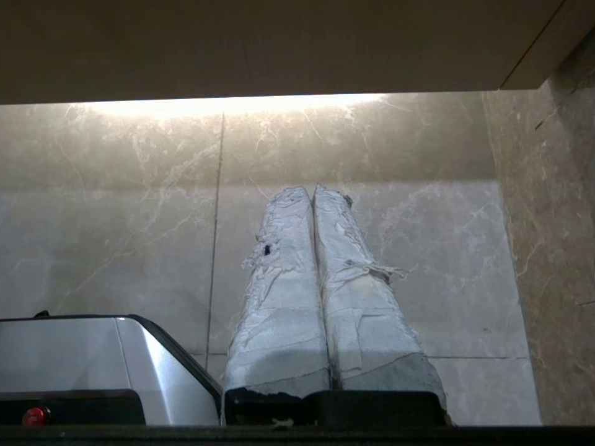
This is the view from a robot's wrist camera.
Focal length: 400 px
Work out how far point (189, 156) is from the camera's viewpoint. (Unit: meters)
0.851 meters.

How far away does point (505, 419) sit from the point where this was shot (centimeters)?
69.1 centimeters.

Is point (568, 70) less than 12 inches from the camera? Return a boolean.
False

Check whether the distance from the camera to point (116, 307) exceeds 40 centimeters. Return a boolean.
True

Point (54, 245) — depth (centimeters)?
78.5 centimeters.

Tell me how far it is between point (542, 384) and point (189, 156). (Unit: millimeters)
787 millimeters.

